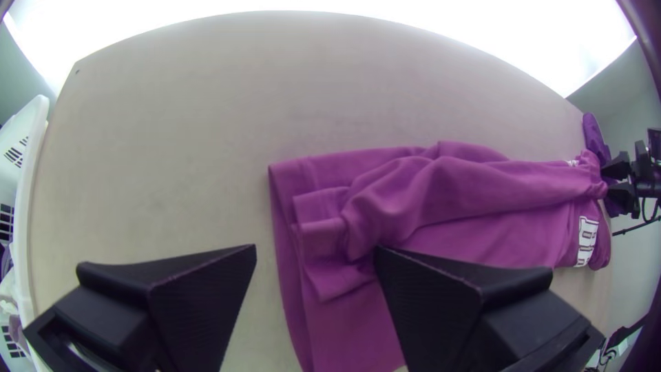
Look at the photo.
Estimate depth: the point at [300, 260]. In cm, please. Return JSON.
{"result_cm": 11.4}
What is the depth value of the point at [384, 23]? In cm, please. Return JSON.
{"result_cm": 20.5}
Is the point at [217, 50] in excess of 7.3 cm from the lens? Return JSON.
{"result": true}
The point at [397, 277] and the point at [200, 130]: which one is nearer to the camera? Return JSON.
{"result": "point at [397, 277]"}
